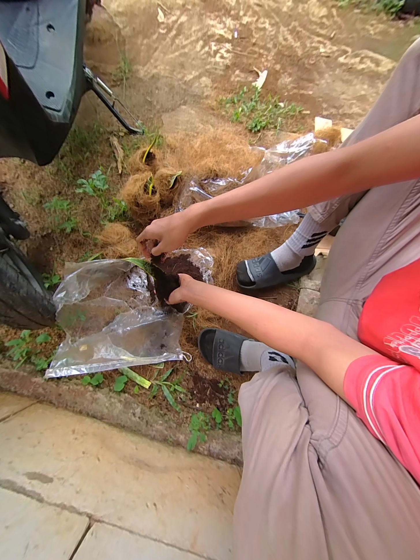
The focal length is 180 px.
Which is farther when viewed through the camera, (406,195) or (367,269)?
(367,269)

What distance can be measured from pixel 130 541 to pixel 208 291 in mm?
407

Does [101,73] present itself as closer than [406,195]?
No

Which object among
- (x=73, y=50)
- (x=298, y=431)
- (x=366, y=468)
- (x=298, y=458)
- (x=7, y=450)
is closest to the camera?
(x=366, y=468)

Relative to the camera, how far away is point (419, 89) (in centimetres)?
26.3

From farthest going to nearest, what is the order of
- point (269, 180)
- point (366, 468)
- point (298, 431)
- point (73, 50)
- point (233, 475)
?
point (73, 50)
point (233, 475)
point (269, 180)
point (298, 431)
point (366, 468)

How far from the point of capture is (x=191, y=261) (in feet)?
2.070

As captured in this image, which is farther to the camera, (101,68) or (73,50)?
(101,68)

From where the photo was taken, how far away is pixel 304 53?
0.832 meters

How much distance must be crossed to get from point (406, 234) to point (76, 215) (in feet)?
3.053

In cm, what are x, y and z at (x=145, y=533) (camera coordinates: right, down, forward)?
(-10.0, 39.7, 27.6)

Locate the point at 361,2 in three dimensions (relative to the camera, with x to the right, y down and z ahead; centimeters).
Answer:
(79.7, -146.1, 93.0)

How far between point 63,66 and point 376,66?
130.3 cm

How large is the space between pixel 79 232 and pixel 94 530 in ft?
2.375

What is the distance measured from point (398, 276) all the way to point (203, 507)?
0.543 metres

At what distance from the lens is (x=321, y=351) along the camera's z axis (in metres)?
0.256

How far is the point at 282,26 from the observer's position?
0.877 meters

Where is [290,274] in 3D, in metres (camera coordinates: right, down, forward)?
(0.268, -0.019, 0.592)

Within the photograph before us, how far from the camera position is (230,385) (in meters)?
0.561

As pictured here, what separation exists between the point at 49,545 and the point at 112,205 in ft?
2.558

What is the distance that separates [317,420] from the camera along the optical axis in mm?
183

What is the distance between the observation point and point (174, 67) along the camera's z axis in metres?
0.795

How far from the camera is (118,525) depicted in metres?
0.276
